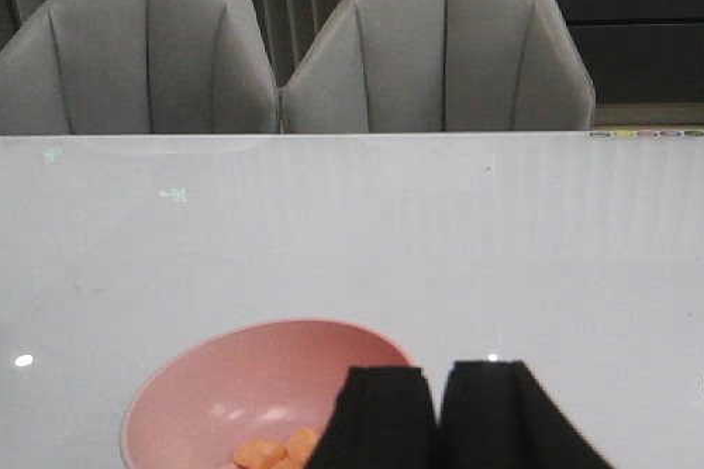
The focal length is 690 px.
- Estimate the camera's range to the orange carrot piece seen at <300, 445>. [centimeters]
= 35.6
